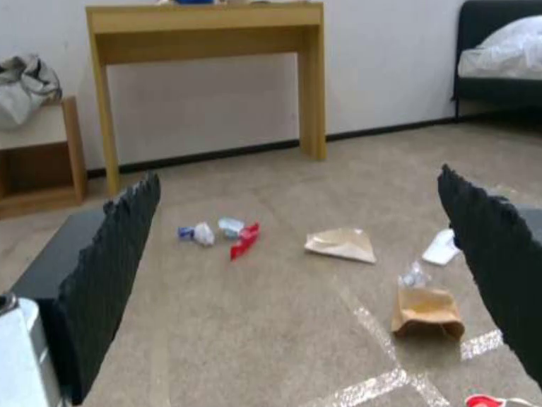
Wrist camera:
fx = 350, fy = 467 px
- pixel (326, 352) z distance from camera: 0.9 meters
- sensor-to-pixel (337, 260) distance: 1.2 meters
- pixel (173, 41) distance to camera: 2.2 meters
- camera-to-pixel (67, 9) distance: 2.1 meters
- depth at pixel (318, 44): 2.2 meters
- Distance (pixel (67, 9), pixel (337, 260)): 2.0 meters
